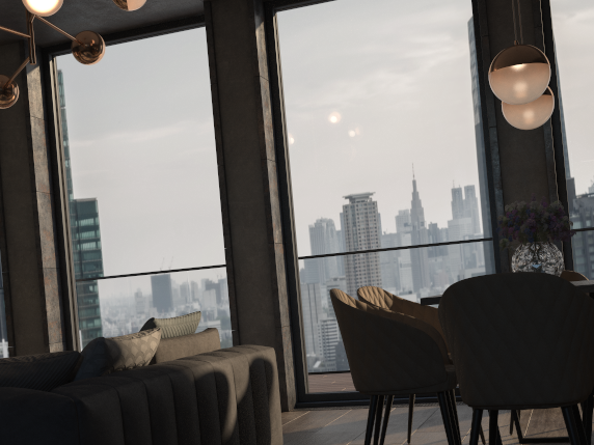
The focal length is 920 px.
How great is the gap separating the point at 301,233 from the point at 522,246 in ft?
9.39

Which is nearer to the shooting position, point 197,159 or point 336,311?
point 336,311

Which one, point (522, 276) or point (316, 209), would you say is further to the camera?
point (316, 209)

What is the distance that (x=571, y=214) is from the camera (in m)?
6.26

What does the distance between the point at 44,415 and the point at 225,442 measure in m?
1.20

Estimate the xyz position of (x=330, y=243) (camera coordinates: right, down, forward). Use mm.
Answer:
(243, 155, 6721)

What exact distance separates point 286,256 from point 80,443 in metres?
4.17

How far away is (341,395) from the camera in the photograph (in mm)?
6597

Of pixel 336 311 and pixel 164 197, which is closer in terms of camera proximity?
pixel 336 311

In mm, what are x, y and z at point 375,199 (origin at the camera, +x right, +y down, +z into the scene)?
(556, -158, 6643)

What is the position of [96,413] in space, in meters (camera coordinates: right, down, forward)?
(-0.61, 0.58, 2.72)

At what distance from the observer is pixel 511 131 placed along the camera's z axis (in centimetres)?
614

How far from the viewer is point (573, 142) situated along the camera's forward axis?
20.6 feet

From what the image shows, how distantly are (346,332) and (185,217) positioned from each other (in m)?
3.46

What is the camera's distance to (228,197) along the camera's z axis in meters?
6.67

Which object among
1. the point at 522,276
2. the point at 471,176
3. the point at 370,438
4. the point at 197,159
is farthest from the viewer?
the point at 197,159

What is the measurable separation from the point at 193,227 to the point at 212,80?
3.70ft

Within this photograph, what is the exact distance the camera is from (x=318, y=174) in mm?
6775

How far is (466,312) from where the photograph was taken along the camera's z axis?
307cm

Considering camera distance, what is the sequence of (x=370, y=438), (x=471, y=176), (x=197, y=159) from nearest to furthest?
(x=370, y=438) → (x=471, y=176) → (x=197, y=159)

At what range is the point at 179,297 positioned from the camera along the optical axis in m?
7.04

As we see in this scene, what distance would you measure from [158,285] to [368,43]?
240 centimetres

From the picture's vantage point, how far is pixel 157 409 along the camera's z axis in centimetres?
313
